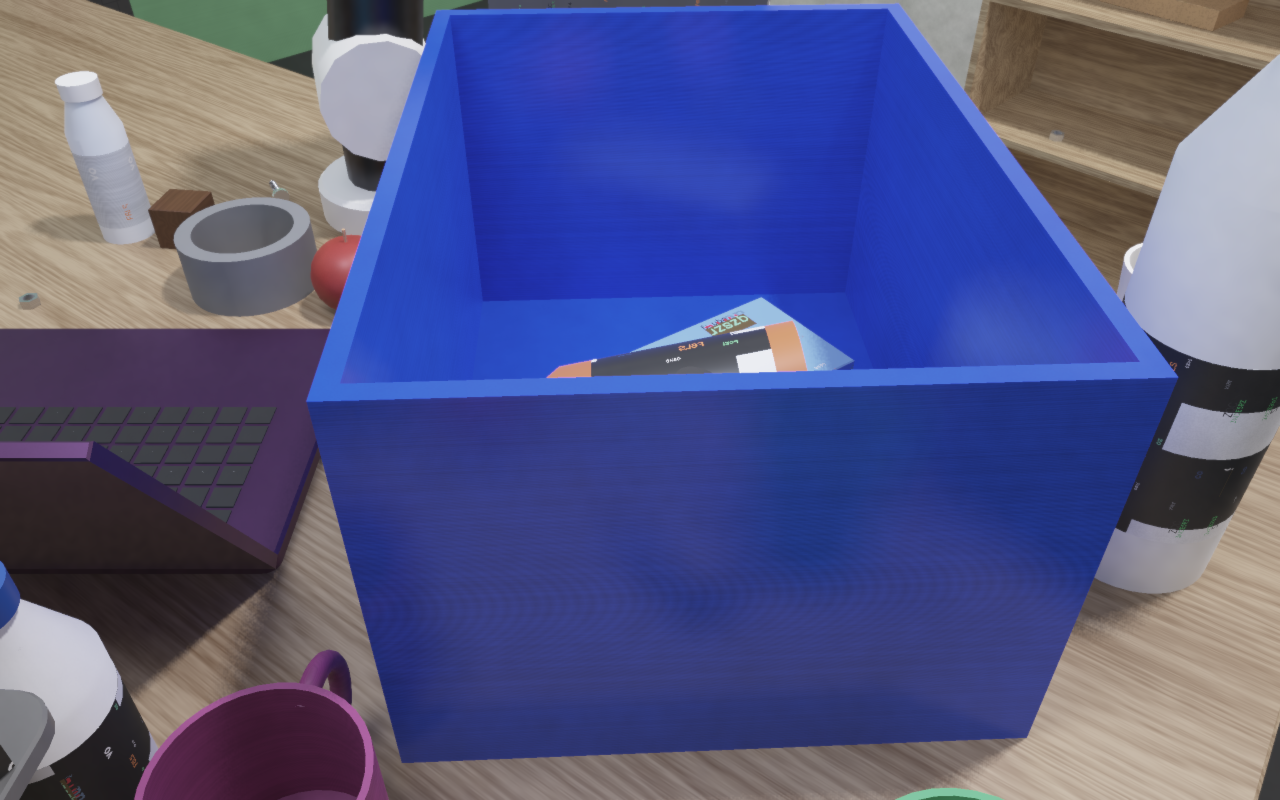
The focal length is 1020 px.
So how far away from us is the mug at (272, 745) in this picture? 440 millimetres
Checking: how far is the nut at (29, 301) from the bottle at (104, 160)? 127 millimetres
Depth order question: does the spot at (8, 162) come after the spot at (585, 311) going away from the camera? yes
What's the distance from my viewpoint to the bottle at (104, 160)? 811 millimetres
